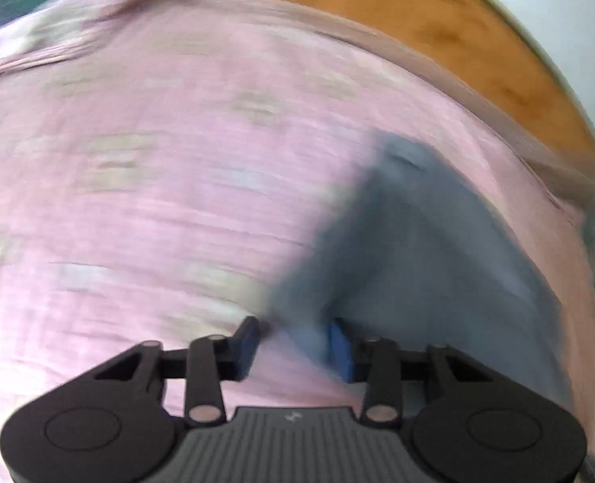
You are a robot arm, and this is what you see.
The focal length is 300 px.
excess range of the spot at [291, 124] relative to the pink quilt seen at [152, 193]: 8.3 centimetres.
the wooden floor seen at [472, 53] distance from viewpoint: 34.6 centimetres.
the spot at [73, 99] depth: 16.6 centimetres.
